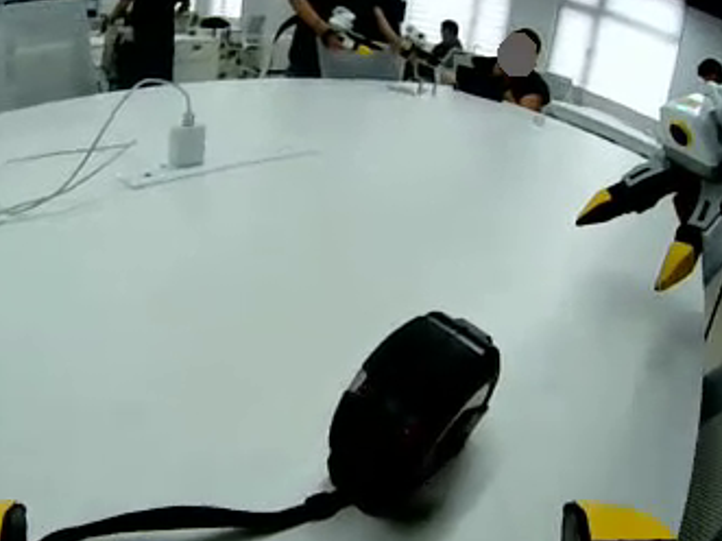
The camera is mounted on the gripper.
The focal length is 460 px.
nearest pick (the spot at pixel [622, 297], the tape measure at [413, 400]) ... the tape measure at [413, 400]
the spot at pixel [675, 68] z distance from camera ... 390.8 cm
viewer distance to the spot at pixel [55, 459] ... 18.2 cm
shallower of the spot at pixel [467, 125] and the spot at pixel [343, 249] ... the spot at pixel [343, 249]
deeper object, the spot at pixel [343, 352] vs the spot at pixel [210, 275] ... the spot at pixel [210, 275]
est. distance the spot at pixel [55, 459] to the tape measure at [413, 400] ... 18.0 cm
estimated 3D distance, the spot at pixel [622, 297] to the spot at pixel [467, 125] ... 80.2 cm
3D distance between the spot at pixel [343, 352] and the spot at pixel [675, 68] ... 557.6 cm
